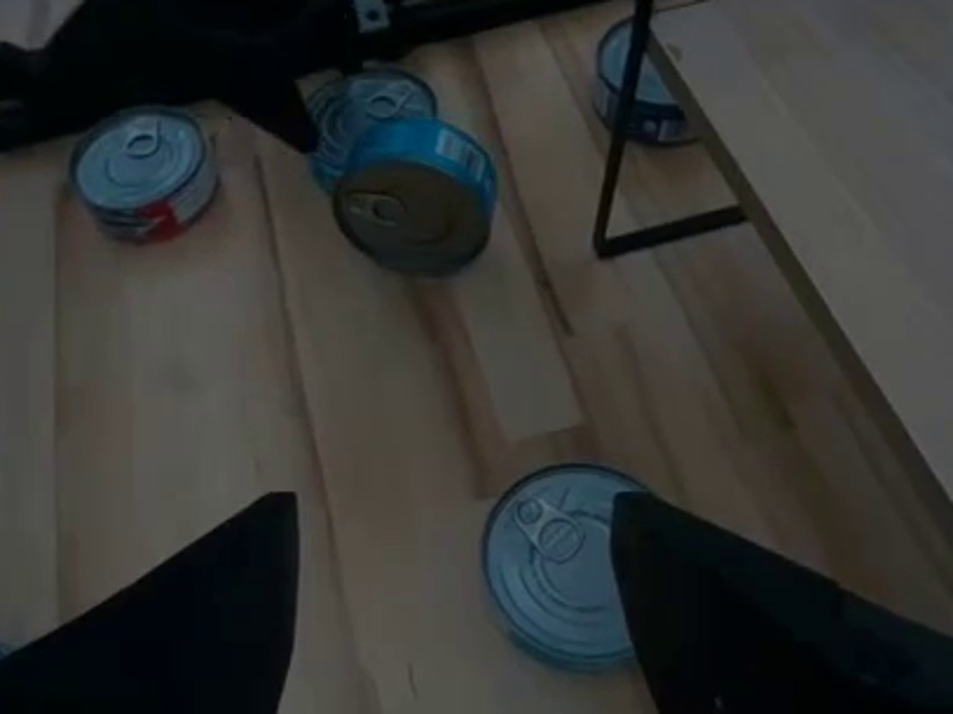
Input: How far the fingers are from the tin at <144, 176>? Answer in a sentence.
Output: Distance from the claw tips to the tin at <144, 176> is estimated at 40.7 cm.
Input: How far the fingers are from the can at <415, 188>? Answer in a sentence.
Output: Distance from the claw tips to the can at <415, 188> is estimated at 28.9 cm.
